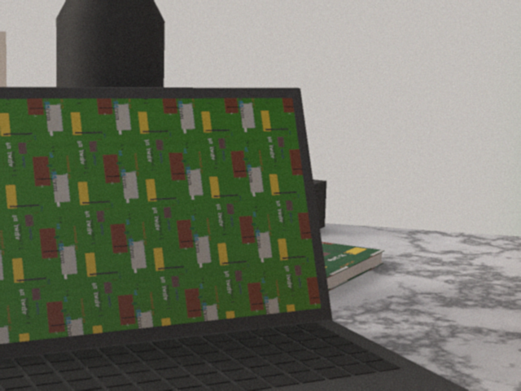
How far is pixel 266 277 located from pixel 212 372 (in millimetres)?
128

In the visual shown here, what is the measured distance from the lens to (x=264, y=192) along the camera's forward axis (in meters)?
0.763

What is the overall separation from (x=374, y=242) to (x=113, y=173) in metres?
0.472

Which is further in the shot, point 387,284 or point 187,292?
point 387,284

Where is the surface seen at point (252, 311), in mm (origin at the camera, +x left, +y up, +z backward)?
(6, -85, -739)

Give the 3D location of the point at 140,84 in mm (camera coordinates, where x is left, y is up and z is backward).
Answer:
(95, 88, -796)

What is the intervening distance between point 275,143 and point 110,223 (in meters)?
0.149

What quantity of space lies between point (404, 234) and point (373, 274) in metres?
0.216

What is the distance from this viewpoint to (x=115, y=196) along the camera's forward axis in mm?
710

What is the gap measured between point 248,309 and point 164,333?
0.223 feet

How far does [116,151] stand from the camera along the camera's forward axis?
717 mm

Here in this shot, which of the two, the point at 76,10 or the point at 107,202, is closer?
the point at 107,202

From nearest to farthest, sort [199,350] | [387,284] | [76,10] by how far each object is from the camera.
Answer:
[199,350]
[76,10]
[387,284]

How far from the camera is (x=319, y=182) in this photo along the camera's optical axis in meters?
1.171

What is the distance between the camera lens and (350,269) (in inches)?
37.15

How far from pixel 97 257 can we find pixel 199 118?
0.133 metres

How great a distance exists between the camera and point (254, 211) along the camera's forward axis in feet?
2.480

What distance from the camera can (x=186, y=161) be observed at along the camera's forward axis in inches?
29.10

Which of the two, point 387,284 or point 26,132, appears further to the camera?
point 387,284

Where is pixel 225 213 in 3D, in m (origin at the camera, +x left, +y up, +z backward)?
(0.026, -0.014, -0.745)

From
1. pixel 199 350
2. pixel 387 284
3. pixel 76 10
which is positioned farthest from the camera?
pixel 387 284

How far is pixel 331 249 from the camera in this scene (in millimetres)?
1008

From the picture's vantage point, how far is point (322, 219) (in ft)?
3.902
